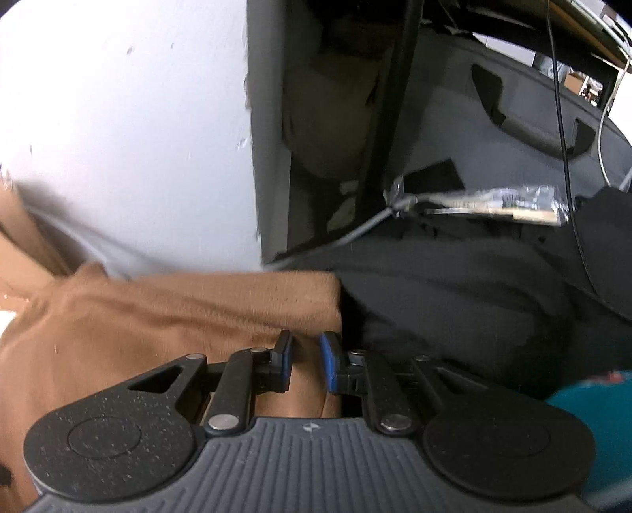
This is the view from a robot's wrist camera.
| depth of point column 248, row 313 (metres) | 0.141 |
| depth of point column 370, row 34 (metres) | 0.346 |
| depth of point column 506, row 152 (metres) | 0.273 |
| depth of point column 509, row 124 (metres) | 0.253 |
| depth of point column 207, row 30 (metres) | 0.114 |
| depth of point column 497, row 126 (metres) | 0.265 |
